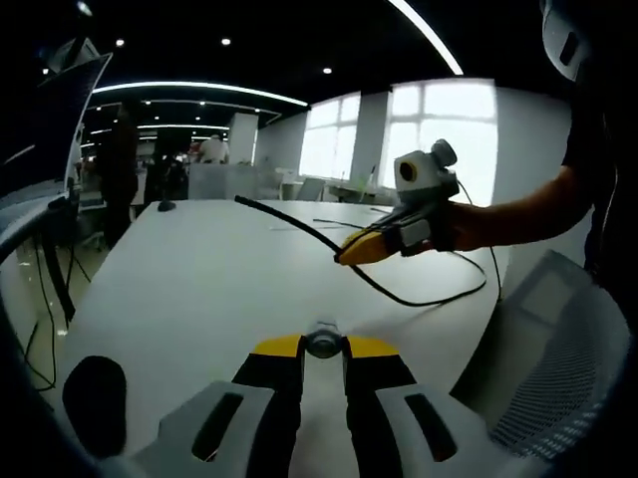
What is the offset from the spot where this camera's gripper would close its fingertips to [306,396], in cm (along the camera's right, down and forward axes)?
(-1.7, 7.3, 2.7)

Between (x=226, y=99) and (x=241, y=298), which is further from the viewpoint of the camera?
(x=226, y=99)

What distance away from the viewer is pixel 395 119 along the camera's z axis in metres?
2.72

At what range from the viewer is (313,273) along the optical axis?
38.3cm

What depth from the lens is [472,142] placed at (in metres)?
1.87

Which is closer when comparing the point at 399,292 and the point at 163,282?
the point at 163,282

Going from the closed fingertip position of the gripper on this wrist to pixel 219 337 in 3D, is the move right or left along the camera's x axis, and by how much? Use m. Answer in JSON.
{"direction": "left", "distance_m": 0.114}

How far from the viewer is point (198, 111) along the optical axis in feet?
14.95

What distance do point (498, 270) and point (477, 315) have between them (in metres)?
0.40

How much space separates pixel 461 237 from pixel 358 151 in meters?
3.47

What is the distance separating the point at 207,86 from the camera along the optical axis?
120.38 inches

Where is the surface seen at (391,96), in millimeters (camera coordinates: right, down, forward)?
(1096, -2319, 2659)

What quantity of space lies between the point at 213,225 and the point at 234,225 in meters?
0.07

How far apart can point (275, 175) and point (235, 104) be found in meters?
3.05

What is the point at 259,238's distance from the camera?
531mm

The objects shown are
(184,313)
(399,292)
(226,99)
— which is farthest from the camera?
(226,99)

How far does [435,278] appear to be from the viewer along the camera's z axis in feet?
1.38

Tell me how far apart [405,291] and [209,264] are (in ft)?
1.18

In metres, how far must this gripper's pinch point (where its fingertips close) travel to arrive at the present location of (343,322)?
0.15

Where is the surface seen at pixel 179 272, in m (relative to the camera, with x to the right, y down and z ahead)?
(-0.242, 0.053, 0.297)

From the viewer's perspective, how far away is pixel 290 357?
0.268ft

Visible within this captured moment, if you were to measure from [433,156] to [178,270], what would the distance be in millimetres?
414

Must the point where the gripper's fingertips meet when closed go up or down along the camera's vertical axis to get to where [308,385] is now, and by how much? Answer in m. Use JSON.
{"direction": "down", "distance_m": 0.069}

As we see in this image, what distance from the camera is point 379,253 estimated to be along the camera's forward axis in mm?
197

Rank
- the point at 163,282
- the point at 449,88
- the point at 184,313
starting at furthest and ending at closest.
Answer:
the point at 449,88, the point at 163,282, the point at 184,313

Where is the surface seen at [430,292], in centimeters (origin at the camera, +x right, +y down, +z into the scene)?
(20.4, 9.7, 35.6)

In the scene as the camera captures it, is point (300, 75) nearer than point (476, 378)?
No
